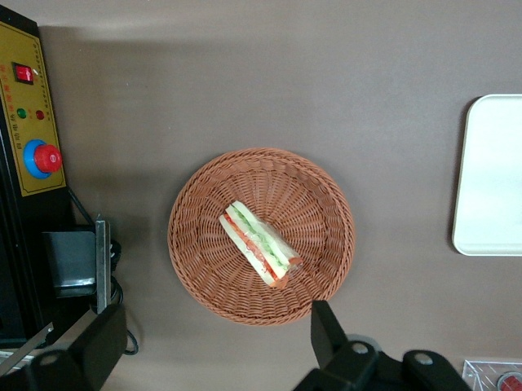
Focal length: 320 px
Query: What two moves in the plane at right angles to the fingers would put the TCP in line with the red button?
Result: 12.0 inches to the left; 2.4 inches up
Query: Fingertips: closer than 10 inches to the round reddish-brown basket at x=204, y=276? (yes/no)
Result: no
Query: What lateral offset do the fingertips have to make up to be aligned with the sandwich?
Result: 0.4 inches to the right
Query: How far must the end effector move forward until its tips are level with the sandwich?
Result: 11.2 inches
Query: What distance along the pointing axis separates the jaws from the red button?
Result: 12.0 inches
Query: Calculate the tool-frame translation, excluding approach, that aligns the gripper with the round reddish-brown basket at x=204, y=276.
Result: 3.4 inches to the left; 5.5 inches down
